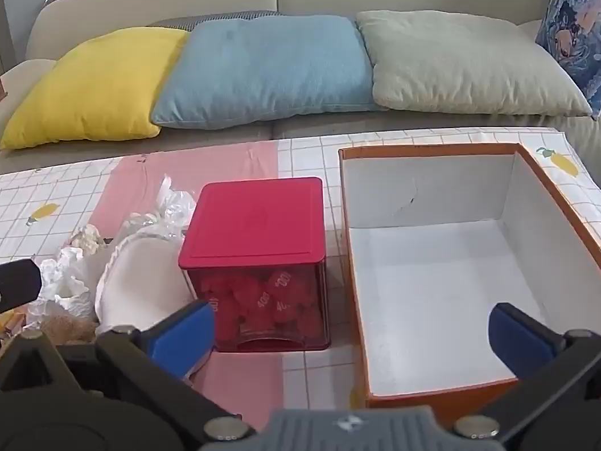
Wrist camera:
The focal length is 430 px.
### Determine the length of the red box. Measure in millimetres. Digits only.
162

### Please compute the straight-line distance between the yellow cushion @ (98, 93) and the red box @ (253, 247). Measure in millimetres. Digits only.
621

